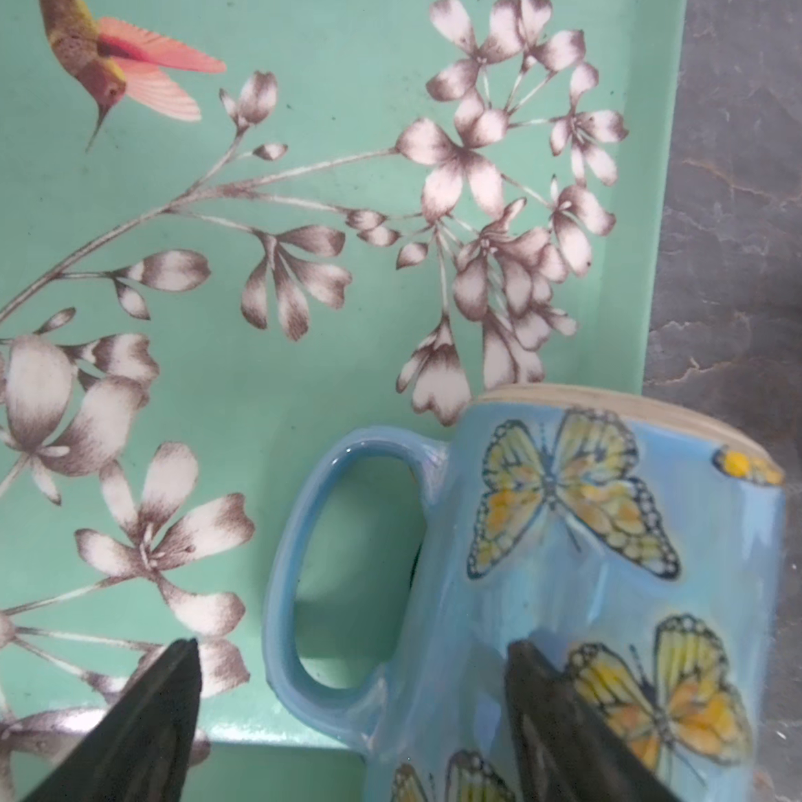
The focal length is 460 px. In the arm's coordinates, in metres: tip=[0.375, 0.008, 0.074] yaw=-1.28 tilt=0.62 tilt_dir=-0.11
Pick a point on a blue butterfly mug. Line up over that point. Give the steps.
Blue butterfly mug: pixel (602, 505)
Going straight down, the gripper lands at: (300, 582)
Gap right in the picture ≈ 0.054 m
Gap up in the picture ≈ 0.029 m
Picture right, in the arm's axes = (cos(yaw), sin(yaw)) = (cos(-1.28), sin(-1.28)) = (0.287, -0.958)
Picture up, in the arm's axes = (-sin(yaw), cos(yaw)) = (0.958, 0.287)
Move = gap right * picture right + gap up * picture up = 0.054 * (0.287, -0.958) + 0.029 * (0.958, 0.287) = (0.043, -0.043) m
Goal = tip + move = (0.375, 0.008) + (0.043, -0.043) = (0.418, -0.035) m
Length of the move = sqrt(0.043^2 + (-0.043)^2) = 0.061 m
Already lined up (within 0.02 m)? 0.061 >= 0.02, so no
